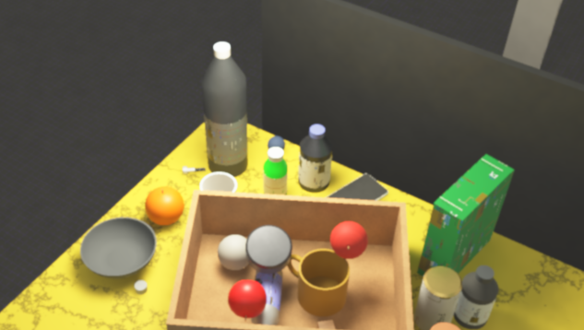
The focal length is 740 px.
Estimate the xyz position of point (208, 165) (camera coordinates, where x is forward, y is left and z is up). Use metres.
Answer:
(1.618, 0.183, -0.001)

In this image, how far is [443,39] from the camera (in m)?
1.561

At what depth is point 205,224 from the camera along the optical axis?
146.0 centimetres

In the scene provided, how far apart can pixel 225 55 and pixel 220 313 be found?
1.580 feet

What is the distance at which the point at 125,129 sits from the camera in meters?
2.909

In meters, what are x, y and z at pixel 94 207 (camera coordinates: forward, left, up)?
(2.614, 0.697, -0.151)

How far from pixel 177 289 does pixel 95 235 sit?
282 mm

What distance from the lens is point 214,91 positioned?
143.4 cm

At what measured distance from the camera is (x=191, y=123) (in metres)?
2.945

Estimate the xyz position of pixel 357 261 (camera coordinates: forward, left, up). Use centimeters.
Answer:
(144.3, -12.7, -18.7)

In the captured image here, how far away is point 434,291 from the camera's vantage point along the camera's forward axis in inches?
49.31

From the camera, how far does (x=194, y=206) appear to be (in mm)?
1376

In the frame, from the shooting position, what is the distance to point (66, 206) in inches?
103.03

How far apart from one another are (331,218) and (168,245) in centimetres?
32.7

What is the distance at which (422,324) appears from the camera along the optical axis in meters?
1.323
